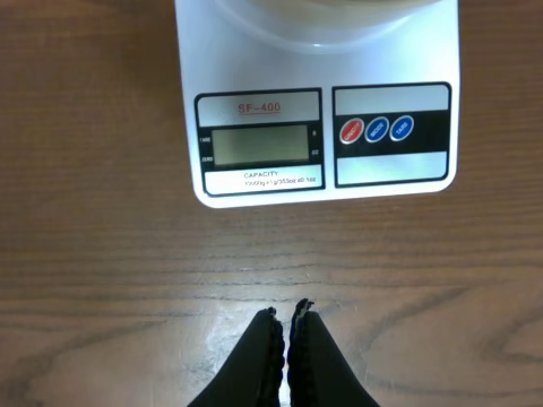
Does the gap between the lens and the point at 167,317 exceed 140 millimetres?
a. No
b. Yes
b
Please tell me the depth of the point at 88,34 as seen from the camera.
a. 117 millimetres
b. 381 millimetres
c. 211 millimetres
d. 687 millimetres
c
Identify whichever of the point at 406,110 and the point at 406,326 lies farther from the camera.
a. the point at 406,110
b. the point at 406,326
b
Judging from the image, how far is the point at 88,34 from the point at 406,326?
a. 65 millimetres
b. 164 millimetres
c. 259 millimetres
d. 103 millimetres
c
I'd like the distance from the camera to the point at 360,234.
a. 226 millimetres
b. 152 millimetres
a
Give the 3D distance separating the point at 353,170 and the point at 360,234.
a. 44 millimetres
b. 20 millimetres
a
What's the range from the camera to the point at 370,287?
a. 230 millimetres
b. 77 millimetres
c. 44 millimetres
d. 133 millimetres
a
From the camera's point of view, is the point at 353,170 more than 300 millimetres away?
a. Yes
b. No
b
